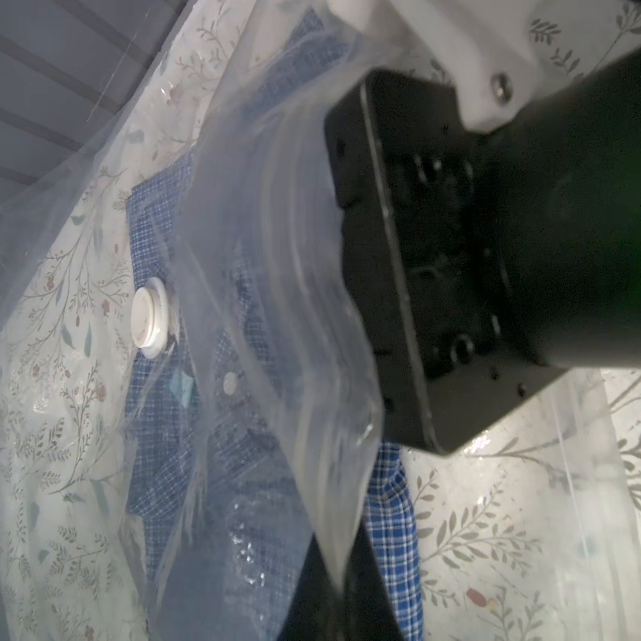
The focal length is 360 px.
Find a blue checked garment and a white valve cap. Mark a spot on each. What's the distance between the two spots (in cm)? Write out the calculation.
Blue checked garment: at (165, 395), depth ≈ 27.7 cm
White valve cap: at (151, 314), depth ≈ 25.9 cm
Gap across the image ≈ 5.8 cm
Depth gap = 27.7 - 25.9 = 1.8 cm
Distance = sqrt(gap across the image^2 + depth gap^2) = sqrt(5.8^2 + 1.8^2) = 6.1 cm
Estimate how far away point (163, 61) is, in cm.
31.2
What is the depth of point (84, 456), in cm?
34.2
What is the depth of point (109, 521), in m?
0.317
